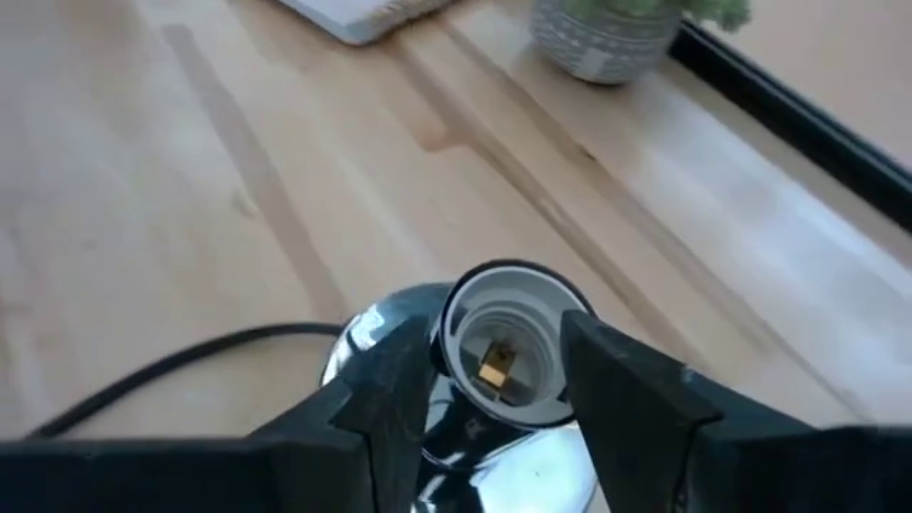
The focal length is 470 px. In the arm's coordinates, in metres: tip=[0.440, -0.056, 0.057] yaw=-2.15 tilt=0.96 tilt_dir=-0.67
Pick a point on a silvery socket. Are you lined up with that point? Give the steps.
Silvery socket: pixel (499, 349)
Going straight down, the gripper lands at: (494, 354)
Error right in the image ≈ 0.002 m
Error up in the image ≈ 0.001 m
Image right, in the arm's axes = (cos(yaw), sin(yaw)) = (cos(-2.15), sin(-2.15)) = (-0.547, -0.837)
Image up, in the arm's axes = (-sin(yaw), cos(yaw)) = (0.837, -0.547)
Move = error right × image right + error up × image up = 0.002 × (-0.547, -0.837) + 0.001 × (0.837, -0.547) = (0.000, -0.002) m
Target = tip + move = (0.440, -0.056) + (0.000, -0.002) = (0.440, -0.058) m
Distance to move = √(0.000² + (-0.002)²) = 0.002 m
Lined up (within 0.02 m)? 0.002 < 0.02, so yes
